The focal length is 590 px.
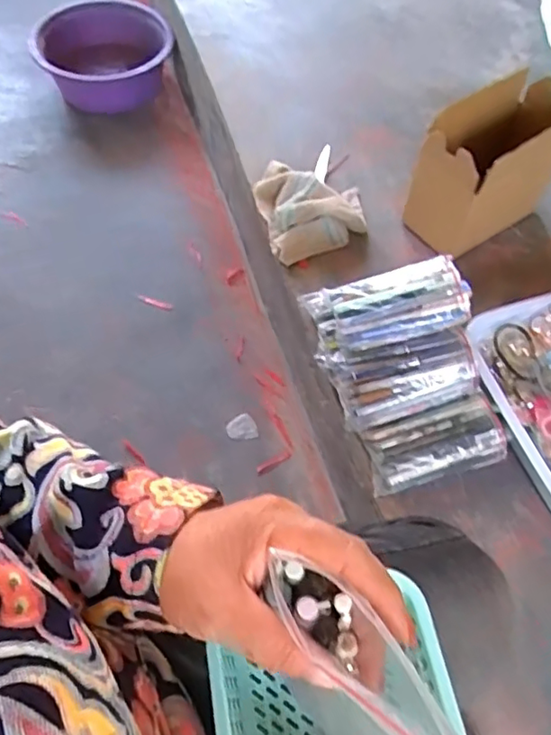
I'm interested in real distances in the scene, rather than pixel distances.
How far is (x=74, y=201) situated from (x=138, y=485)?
98.5 cm

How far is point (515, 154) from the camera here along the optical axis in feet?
2.390

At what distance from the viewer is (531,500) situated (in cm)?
68.4

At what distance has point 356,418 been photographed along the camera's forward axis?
2.284 ft

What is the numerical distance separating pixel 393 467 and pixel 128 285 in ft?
1.932

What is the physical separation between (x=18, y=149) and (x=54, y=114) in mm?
121

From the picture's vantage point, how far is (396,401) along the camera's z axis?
27.01 inches

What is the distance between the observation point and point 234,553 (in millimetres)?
255

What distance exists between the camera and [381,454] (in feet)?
2.265

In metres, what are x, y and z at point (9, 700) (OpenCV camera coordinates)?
(-0.084, 0.105, 0.185)

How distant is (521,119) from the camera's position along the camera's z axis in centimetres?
81.8

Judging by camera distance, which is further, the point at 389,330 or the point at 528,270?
the point at 528,270

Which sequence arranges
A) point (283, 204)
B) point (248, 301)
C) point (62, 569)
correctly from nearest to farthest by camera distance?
point (62, 569)
point (283, 204)
point (248, 301)

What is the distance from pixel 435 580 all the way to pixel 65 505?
0.808 ft

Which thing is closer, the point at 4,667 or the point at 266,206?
the point at 4,667

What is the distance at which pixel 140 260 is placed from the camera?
1.048 meters

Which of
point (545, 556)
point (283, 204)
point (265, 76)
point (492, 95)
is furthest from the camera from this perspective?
point (265, 76)

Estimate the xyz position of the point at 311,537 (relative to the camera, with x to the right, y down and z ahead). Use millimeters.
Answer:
(15, 73, 252)

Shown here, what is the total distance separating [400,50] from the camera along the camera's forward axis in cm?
129.0

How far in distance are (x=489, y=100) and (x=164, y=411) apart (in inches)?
25.94

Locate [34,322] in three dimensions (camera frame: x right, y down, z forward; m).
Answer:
(-0.411, -0.076, 1.006)

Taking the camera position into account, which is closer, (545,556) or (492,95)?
(545,556)

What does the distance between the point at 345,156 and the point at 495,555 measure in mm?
655
